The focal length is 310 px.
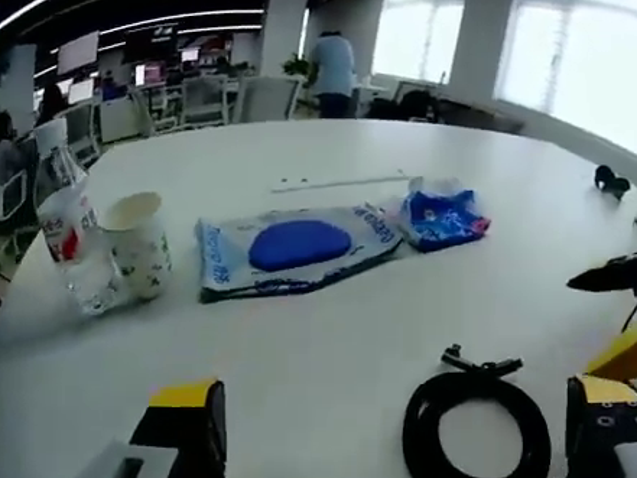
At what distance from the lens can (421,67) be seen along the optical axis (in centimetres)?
327.5

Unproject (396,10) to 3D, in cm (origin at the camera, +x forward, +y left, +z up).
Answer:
(339.6, -89.6, 330.3)

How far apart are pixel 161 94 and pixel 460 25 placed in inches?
134.70

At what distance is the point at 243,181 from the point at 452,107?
2.575 meters

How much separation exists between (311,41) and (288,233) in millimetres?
6886

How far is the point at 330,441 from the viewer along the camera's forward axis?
0.157 metres

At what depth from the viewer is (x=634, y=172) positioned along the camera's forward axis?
124.7 centimetres

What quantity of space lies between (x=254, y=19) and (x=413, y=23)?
11.430 ft

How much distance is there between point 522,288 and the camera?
0.279m

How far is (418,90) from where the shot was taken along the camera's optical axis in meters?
2.419

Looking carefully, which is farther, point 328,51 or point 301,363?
point 328,51

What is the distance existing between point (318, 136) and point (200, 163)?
341 mm

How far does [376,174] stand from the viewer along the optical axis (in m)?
0.555

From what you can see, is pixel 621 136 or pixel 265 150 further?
pixel 621 136

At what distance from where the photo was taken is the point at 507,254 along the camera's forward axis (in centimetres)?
33.4

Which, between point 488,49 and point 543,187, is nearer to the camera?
point 543,187

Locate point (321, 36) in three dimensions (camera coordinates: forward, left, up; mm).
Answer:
(2793, 89, 2173)

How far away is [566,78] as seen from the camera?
162.9 cm

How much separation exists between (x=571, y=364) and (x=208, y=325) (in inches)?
12.56

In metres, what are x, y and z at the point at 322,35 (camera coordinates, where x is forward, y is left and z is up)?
(2.813, 0.076, 2.211)

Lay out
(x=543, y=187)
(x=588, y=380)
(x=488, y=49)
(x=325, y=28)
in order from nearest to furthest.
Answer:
(x=588, y=380) < (x=543, y=187) < (x=488, y=49) < (x=325, y=28)

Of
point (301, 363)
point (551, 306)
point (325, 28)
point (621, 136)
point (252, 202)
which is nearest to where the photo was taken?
point (301, 363)

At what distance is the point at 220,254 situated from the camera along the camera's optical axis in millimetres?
302
